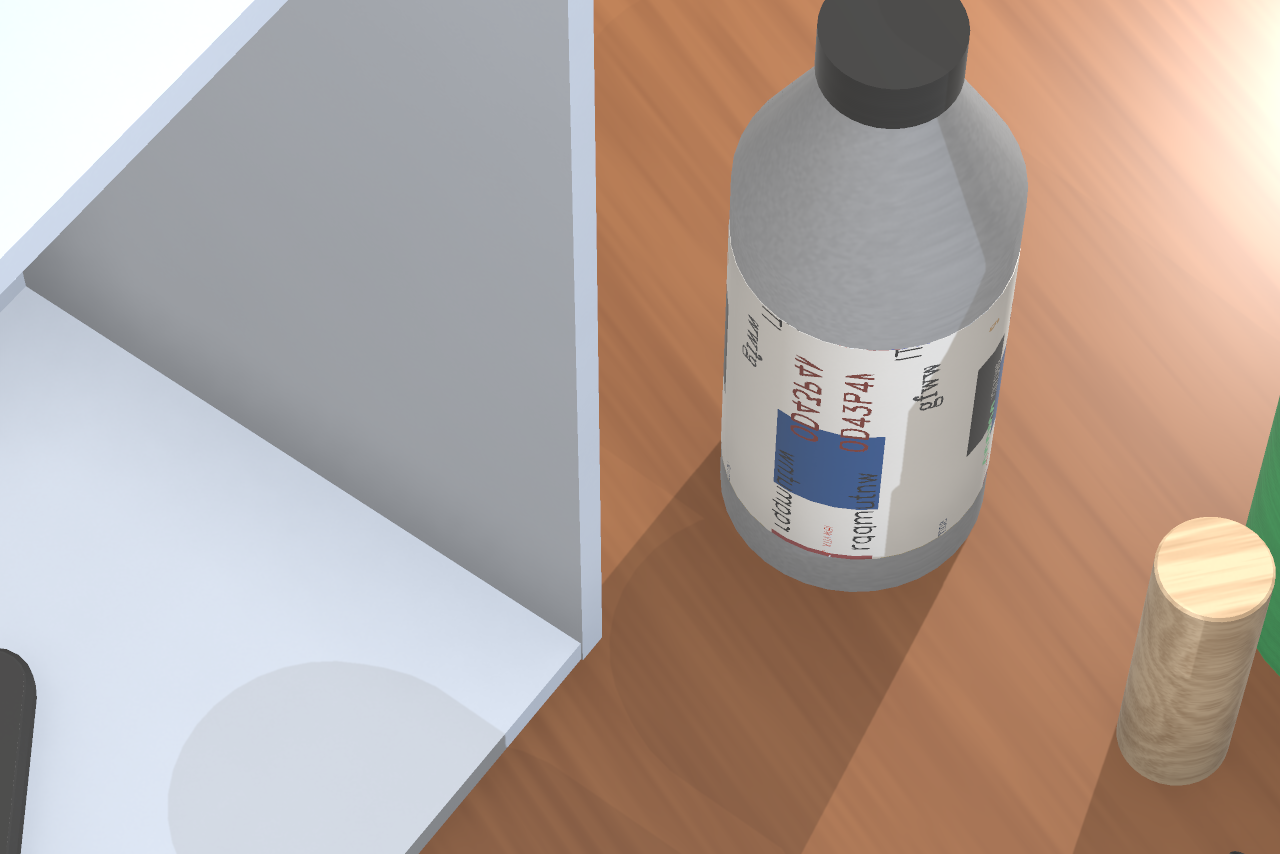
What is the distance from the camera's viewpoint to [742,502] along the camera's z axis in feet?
2.931

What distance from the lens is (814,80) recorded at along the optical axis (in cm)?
79.0

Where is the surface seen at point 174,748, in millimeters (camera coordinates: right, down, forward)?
(-103, 71, 869)

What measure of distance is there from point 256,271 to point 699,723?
14.3 cm

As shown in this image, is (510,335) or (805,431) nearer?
(510,335)

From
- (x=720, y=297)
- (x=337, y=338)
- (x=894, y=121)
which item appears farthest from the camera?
(x=720, y=297)

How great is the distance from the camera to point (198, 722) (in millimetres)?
873

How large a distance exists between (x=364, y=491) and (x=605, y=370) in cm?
7.0

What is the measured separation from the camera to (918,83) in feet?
2.504

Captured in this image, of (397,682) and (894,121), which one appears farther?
(397,682)

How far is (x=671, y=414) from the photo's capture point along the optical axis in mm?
924

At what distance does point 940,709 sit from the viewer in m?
0.883

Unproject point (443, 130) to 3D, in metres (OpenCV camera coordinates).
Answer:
(-0.037, -0.056, 0.748)

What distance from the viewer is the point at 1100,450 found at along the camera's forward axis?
919 millimetres

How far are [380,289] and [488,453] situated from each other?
4.8cm

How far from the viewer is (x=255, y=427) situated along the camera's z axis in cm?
91.0

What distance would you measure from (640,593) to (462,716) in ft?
0.176
